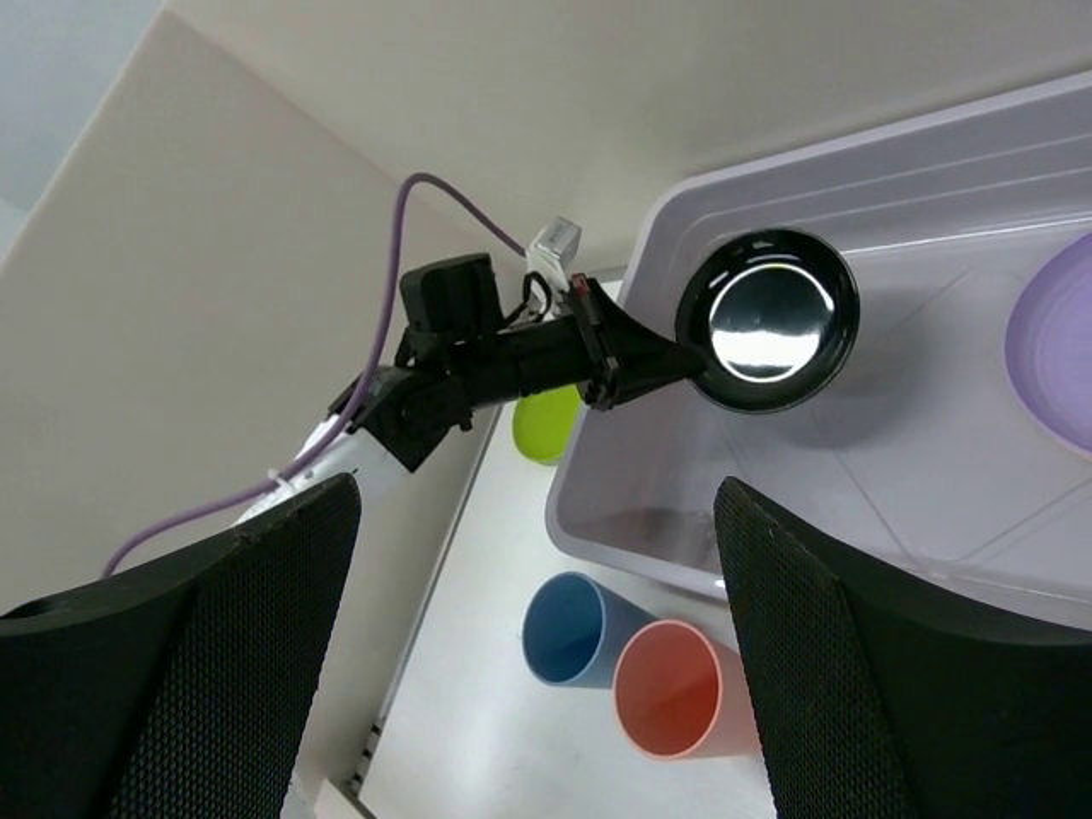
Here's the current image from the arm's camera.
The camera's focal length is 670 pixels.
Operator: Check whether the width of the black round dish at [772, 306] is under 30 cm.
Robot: Yes
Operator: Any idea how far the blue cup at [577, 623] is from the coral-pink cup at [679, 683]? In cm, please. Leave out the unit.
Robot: 10.7
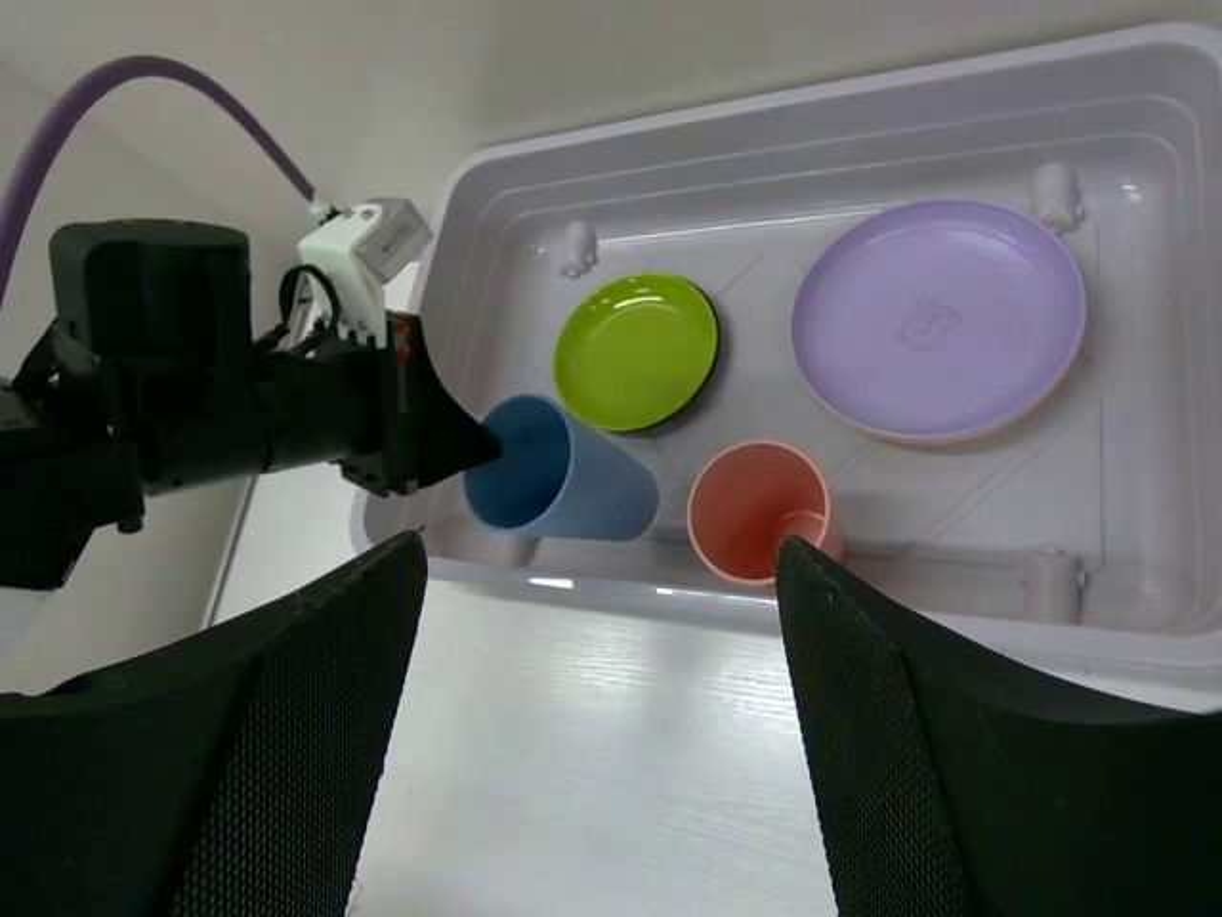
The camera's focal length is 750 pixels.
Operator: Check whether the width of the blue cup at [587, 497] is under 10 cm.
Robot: Yes
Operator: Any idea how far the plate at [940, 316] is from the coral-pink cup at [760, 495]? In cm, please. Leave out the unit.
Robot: 19.8
